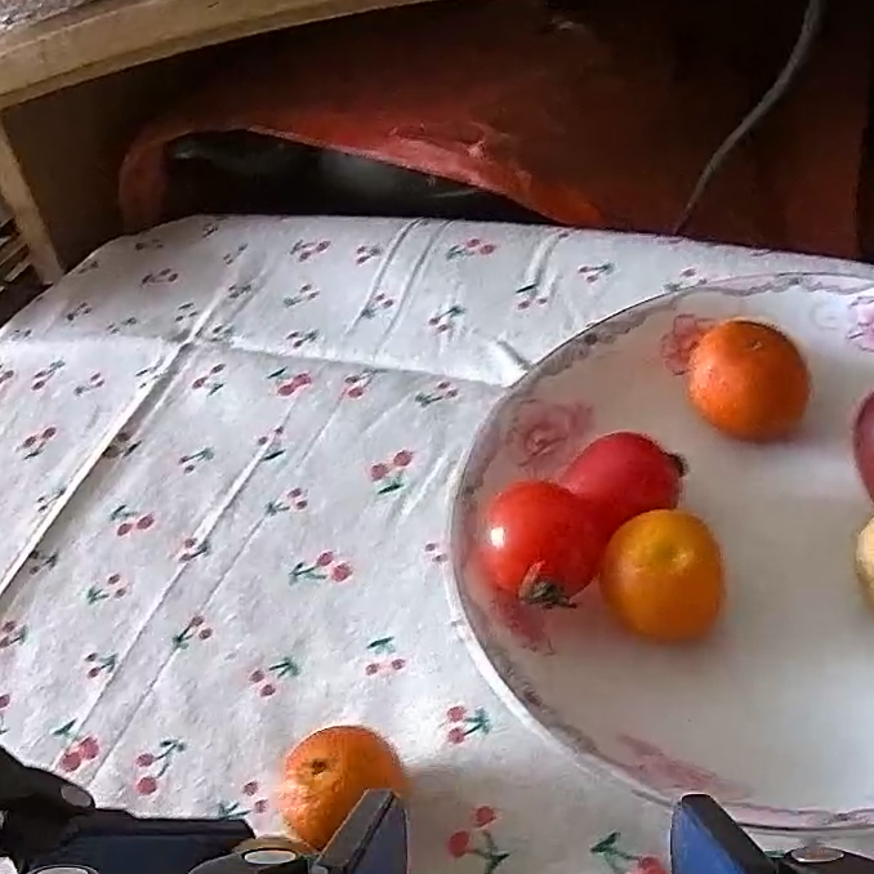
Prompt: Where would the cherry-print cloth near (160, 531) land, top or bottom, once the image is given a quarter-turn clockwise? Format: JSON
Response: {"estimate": "top"}

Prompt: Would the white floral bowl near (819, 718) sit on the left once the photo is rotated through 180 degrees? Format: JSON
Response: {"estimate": "yes"}

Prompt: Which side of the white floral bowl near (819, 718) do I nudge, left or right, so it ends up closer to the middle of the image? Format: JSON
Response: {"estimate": "right"}

